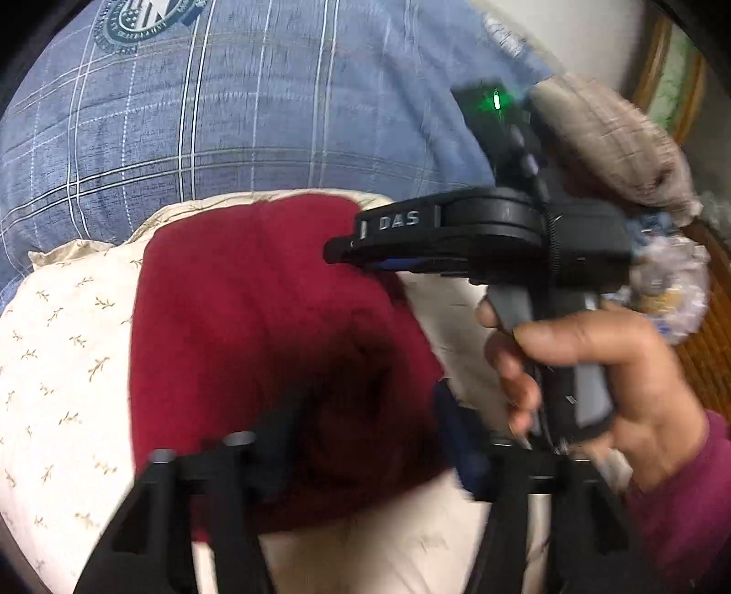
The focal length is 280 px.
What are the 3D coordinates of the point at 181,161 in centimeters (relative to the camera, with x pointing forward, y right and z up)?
(18.4, -15.9, 12.7)

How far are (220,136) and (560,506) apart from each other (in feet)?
0.94

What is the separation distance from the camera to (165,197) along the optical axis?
0.641ft

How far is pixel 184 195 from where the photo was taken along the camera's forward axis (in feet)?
0.66

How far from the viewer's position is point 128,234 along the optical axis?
19.9 cm

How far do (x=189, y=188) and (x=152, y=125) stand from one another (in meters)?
0.08

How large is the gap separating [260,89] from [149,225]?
6.18 inches

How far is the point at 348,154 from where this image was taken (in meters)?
0.21

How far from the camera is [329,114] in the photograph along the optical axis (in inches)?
7.61

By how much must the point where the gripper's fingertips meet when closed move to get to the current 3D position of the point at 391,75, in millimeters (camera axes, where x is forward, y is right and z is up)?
(50, 22, 231)

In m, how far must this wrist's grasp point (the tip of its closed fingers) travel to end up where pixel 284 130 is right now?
0.20

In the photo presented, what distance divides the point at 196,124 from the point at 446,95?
0.716ft

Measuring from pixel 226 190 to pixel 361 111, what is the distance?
131 mm

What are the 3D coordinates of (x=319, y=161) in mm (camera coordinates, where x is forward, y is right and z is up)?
(212, -38, 121)

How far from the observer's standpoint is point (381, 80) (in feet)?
0.60

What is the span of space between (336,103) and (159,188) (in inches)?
6.76

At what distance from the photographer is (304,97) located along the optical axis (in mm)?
183

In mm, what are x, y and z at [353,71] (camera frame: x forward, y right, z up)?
(176, -10, 196)

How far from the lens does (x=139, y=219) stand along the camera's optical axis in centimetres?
19.6

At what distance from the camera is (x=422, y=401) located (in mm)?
134
